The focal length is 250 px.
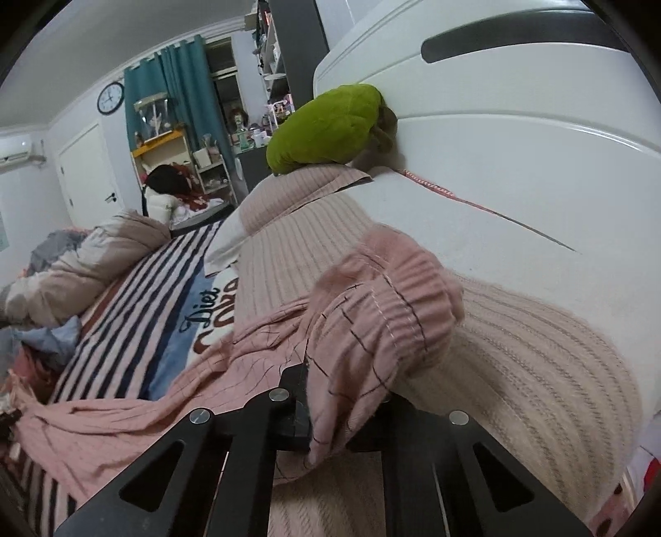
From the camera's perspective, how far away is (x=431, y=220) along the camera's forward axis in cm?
33.7

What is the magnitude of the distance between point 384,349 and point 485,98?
396mm

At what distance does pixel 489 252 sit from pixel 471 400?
0.602ft

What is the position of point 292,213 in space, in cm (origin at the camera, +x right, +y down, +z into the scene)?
(-6.8, -13.9, 50.8)

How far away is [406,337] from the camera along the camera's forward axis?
7.1 centimetres

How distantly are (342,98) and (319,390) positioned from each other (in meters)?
0.580

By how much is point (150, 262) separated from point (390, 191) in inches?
36.13

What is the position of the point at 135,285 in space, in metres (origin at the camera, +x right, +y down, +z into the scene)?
(-0.654, 0.017, 0.699)

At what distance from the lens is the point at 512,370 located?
0.108 m

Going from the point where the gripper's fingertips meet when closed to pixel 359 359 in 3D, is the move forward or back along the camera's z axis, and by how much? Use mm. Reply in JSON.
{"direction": "back", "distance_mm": 55}

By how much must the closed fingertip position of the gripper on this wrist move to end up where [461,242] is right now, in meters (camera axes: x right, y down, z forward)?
(0.161, -0.082, 0.139)

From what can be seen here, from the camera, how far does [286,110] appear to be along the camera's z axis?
1615 millimetres

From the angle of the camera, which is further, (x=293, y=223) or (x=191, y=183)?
(x=191, y=183)

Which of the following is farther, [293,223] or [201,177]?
[201,177]

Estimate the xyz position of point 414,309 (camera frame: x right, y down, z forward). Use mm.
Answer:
(27, 9, 74)

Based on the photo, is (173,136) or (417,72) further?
(173,136)

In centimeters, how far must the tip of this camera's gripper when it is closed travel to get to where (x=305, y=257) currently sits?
23.9

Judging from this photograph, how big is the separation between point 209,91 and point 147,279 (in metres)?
2.394

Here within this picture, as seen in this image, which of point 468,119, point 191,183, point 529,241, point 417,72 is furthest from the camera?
point 191,183

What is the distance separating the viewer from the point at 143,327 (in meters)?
0.462

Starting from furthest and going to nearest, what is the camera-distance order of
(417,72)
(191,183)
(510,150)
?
(191,183)
(417,72)
(510,150)

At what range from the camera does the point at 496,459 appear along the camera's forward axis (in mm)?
46

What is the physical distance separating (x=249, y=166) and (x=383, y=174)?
0.879 meters

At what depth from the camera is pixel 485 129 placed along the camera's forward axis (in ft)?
0.888

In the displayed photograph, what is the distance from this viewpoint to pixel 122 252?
786mm

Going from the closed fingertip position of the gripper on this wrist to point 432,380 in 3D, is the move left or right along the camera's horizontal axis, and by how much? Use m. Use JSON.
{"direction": "right", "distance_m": 0.062}

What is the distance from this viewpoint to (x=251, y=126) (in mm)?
2253
